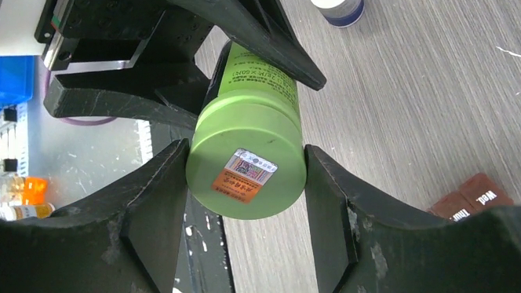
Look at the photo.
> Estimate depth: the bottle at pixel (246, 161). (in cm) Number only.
13.1
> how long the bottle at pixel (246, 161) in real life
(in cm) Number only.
7.3
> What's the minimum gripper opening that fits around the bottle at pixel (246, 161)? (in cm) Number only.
4.3
